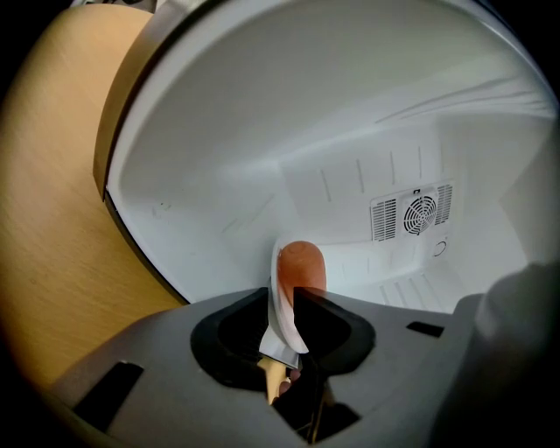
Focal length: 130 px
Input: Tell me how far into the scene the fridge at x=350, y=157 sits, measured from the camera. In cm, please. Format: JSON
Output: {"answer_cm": 17.5}
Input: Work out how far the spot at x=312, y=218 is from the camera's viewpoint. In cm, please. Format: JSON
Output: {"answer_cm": 23.6}
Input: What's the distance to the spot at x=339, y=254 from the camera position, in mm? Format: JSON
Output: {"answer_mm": 267}
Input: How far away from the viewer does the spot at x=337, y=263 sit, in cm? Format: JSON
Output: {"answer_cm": 28.0}
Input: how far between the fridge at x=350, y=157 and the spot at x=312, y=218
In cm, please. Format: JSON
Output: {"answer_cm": 11.9}
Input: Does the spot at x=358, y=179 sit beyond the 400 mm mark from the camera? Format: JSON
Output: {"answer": false}
